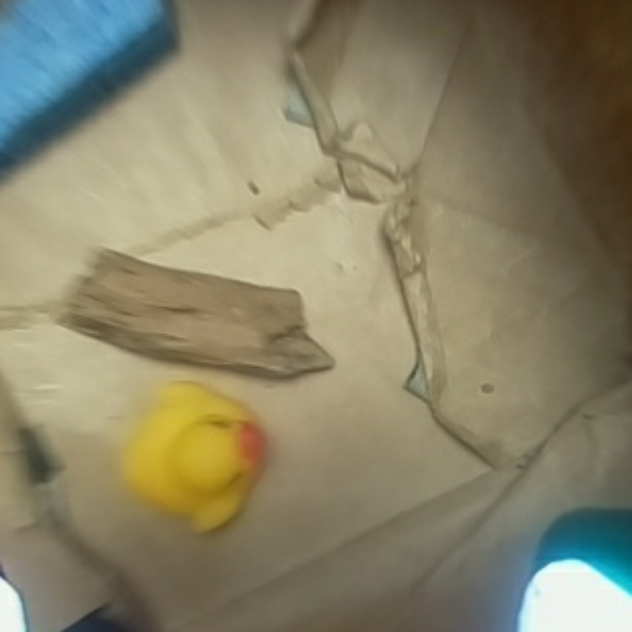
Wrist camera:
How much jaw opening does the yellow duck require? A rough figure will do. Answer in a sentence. In reality, the yellow duck is 3 centimeters wide.
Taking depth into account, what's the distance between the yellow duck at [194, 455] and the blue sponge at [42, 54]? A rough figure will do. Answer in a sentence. The vector from the yellow duck to the blue sponge has a length of 10 centimeters.
